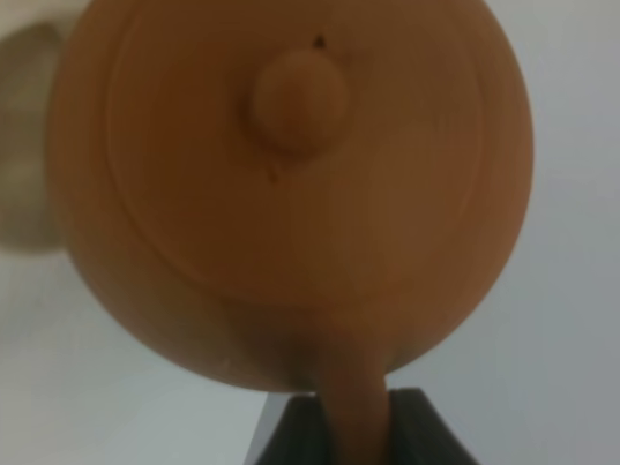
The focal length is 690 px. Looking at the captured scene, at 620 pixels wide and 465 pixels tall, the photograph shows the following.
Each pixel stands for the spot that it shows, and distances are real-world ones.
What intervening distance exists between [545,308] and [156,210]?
0.235 metres

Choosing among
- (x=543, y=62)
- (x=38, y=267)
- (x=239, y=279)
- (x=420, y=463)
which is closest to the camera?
(x=420, y=463)

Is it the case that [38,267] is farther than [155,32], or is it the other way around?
[38,267]

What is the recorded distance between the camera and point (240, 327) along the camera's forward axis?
0.116 m

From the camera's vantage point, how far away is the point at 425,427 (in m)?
0.099

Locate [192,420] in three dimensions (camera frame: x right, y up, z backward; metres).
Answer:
(-0.052, -0.083, -0.307)

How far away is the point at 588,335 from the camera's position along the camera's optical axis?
310mm

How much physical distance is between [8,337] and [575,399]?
24.1 centimetres

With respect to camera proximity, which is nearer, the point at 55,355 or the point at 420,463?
the point at 420,463

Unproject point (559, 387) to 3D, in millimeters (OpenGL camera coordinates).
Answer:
(113, -70, -315)

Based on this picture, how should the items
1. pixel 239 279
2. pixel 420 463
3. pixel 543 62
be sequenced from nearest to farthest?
pixel 420 463
pixel 239 279
pixel 543 62

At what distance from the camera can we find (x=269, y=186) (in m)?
0.119

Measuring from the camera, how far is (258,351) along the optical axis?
11.8cm

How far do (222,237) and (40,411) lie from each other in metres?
0.142

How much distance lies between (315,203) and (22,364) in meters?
0.135

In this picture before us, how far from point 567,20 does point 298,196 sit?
20.4cm

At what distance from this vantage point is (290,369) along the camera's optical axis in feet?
0.388

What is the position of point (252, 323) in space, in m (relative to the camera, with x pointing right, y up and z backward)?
(-0.010, -0.015, -0.116)

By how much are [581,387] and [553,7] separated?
0.544ft

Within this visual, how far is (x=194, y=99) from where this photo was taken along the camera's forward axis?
0.392 ft

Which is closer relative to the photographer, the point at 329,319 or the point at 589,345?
the point at 329,319

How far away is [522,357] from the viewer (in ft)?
1.028

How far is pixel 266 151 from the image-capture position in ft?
0.393
